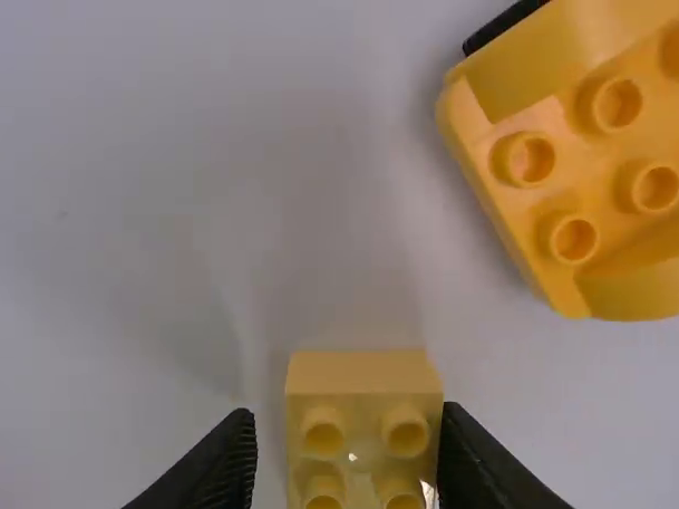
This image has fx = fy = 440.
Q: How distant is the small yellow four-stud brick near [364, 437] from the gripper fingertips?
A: Looks like 0.4 in.
